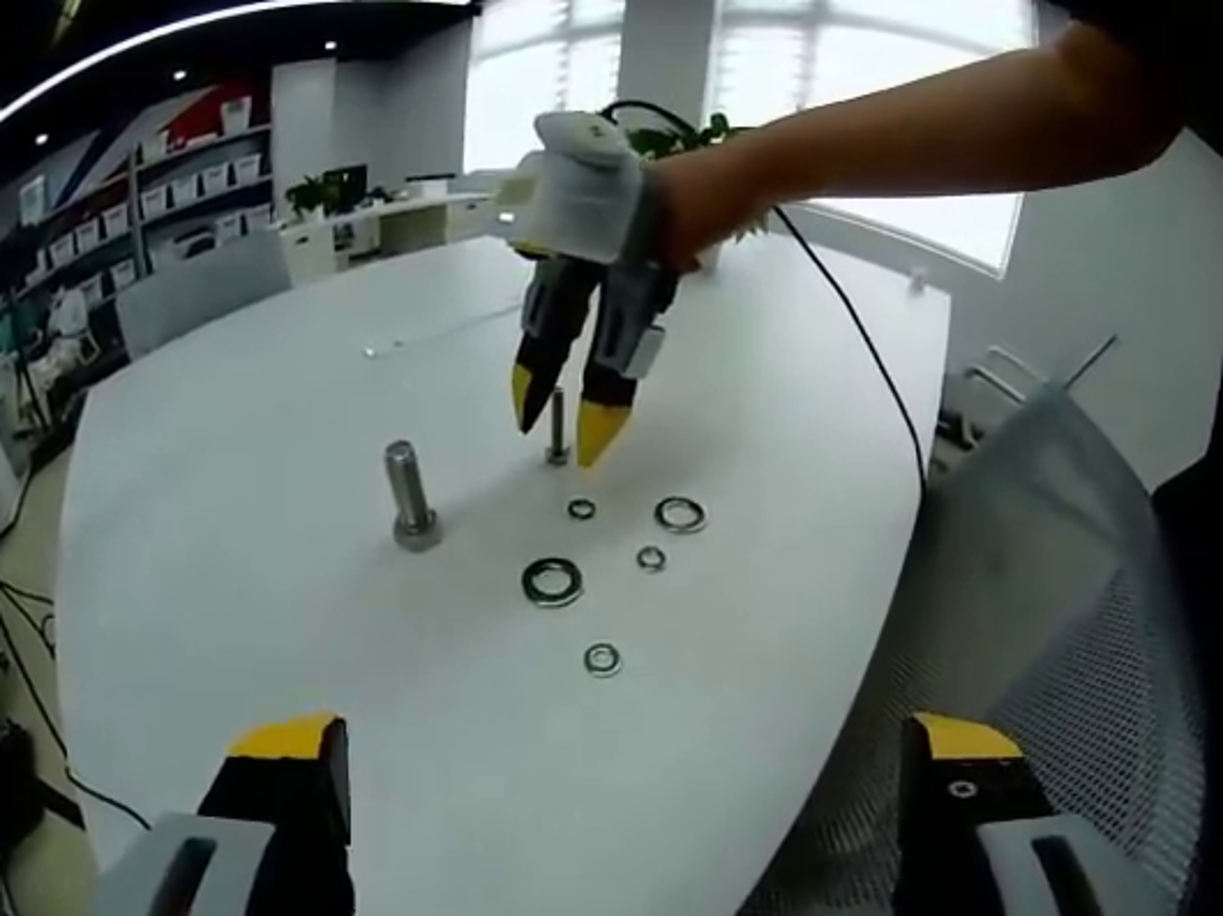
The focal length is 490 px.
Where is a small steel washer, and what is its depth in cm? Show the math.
Position in the image: (545, 566)
Endpoints: (522, 583), (582, 583)
Apparent span = 582 - 522 = 60 px
Physical span ≈ 3.5 cm
Depth = focal length * physical span / apparent span = 490 * 3.5 / 60 = 28.6 cm
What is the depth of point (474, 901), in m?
0.143
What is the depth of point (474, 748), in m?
0.197
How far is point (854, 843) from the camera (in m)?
0.163
